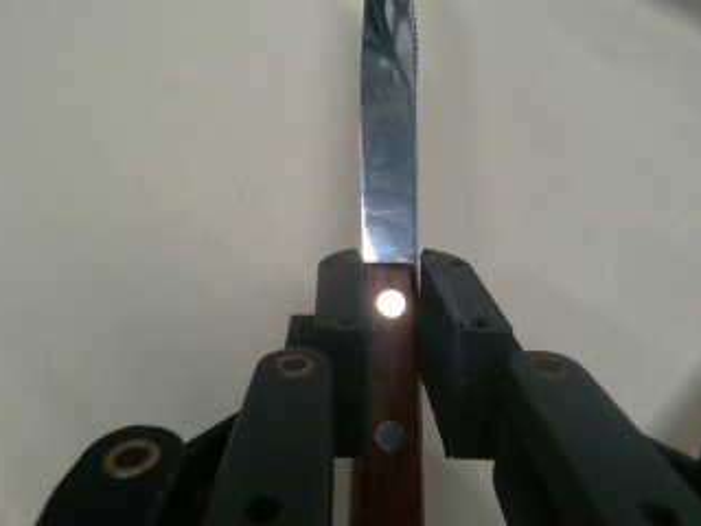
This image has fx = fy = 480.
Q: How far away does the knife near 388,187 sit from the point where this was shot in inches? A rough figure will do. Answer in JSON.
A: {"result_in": 4}
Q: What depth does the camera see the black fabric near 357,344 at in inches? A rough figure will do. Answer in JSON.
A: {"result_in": null}
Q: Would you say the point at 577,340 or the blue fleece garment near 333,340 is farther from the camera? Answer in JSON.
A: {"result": null}
